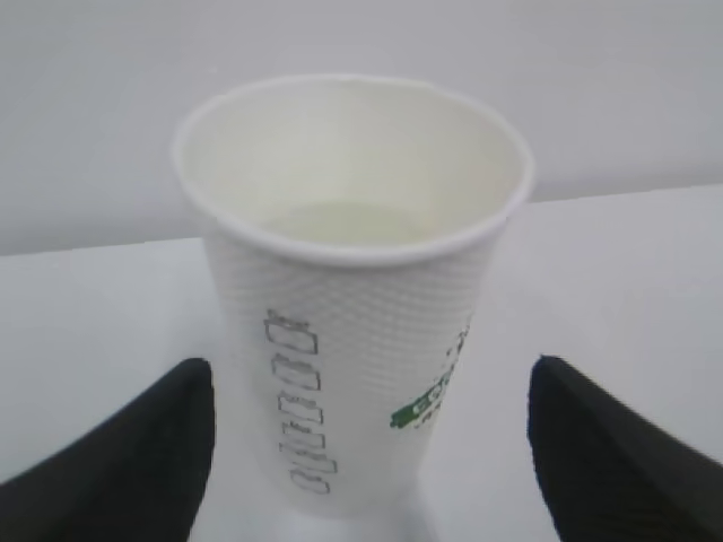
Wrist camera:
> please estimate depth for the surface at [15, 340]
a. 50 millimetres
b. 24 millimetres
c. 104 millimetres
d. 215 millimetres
d
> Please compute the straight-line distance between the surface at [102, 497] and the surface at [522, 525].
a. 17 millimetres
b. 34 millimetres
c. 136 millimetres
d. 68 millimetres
c
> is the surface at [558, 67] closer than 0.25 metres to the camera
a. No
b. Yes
a
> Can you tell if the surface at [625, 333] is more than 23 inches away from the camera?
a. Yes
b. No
b
